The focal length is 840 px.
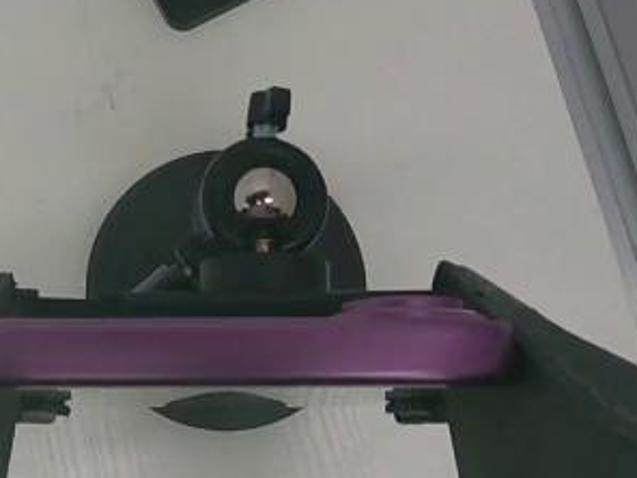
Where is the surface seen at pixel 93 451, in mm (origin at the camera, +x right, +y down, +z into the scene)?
(-89, 83, 329)

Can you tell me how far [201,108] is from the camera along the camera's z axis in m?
0.36

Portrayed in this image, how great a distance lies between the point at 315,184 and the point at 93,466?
0.20 m

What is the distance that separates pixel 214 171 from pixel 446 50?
0.23m

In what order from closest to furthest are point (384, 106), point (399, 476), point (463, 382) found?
point (463, 382)
point (399, 476)
point (384, 106)

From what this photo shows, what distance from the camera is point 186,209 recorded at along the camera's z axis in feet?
1.11

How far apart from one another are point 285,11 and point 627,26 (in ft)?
0.53

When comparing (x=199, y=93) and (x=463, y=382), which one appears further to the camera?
(x=199, y=93)

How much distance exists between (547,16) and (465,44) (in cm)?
5.4

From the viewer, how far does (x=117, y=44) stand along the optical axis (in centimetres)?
35.7

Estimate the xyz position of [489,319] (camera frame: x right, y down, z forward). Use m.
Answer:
(0.022, 0.010, 0.113)

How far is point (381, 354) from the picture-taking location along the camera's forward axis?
4.10 inches

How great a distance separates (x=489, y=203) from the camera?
36.7 cm

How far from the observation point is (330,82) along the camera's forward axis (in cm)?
36.7

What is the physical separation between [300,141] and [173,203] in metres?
0.06

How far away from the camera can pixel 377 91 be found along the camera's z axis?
369 mm

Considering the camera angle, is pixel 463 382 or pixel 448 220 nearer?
pixel 463 382

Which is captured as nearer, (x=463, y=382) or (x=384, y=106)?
(x=463, y=382)

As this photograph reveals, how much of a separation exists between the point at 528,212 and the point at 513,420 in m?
0.27

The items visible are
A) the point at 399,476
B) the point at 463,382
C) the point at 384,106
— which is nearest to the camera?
the point at 463,382

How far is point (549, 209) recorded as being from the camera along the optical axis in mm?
371

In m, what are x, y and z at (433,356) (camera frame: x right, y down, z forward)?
(0.014, 0.014, 0.105)

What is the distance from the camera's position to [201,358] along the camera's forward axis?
0.335 ft
